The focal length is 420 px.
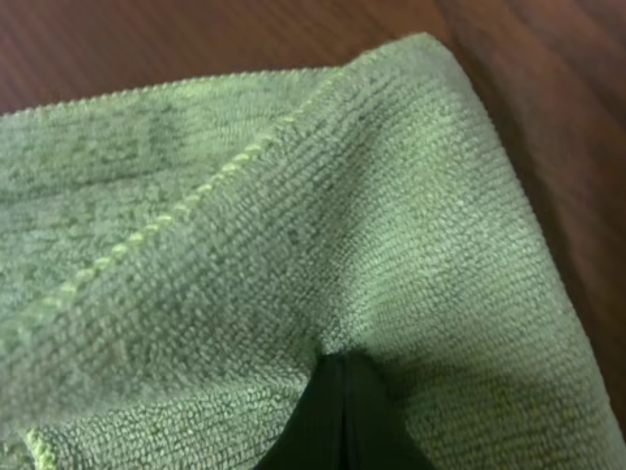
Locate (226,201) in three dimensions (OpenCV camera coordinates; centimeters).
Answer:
(-1.9, -0.7, 9.4)

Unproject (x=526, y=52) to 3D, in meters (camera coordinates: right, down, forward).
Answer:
(0.056, -0.048, 0.107)

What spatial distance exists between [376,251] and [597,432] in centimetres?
6.1

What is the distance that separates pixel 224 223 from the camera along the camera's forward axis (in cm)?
9.4

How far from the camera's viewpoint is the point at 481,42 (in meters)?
0.109

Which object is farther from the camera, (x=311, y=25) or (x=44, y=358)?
(x=311, y=25)

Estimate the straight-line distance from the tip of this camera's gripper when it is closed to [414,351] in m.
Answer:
0.019

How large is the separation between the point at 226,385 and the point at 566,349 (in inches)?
3.07

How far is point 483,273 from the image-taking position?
9.4 centimetres

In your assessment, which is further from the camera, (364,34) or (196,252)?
(364,34)

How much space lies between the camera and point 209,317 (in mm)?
96

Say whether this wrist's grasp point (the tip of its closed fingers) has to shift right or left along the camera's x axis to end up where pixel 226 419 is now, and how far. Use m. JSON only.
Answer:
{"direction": "left", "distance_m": 0.027}

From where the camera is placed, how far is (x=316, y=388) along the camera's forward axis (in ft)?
0.253

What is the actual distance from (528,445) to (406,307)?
0.039 meters

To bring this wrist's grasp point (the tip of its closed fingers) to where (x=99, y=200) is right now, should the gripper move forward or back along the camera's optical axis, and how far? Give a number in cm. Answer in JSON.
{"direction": "forward", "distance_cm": 1.9}

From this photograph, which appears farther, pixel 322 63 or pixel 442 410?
pixel 322 63

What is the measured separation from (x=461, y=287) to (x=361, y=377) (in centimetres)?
3.2

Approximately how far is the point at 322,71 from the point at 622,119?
0.253ft

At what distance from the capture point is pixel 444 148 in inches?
3.86

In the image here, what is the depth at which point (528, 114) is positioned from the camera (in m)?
0.104

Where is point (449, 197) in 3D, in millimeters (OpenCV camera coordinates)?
(32, -9, 97)

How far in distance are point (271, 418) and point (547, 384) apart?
2.52 inches

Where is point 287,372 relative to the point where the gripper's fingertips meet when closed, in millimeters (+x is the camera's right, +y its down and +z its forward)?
(-11, -1, 8)

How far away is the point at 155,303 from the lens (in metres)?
0.093

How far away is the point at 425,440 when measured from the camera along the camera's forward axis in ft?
0.309
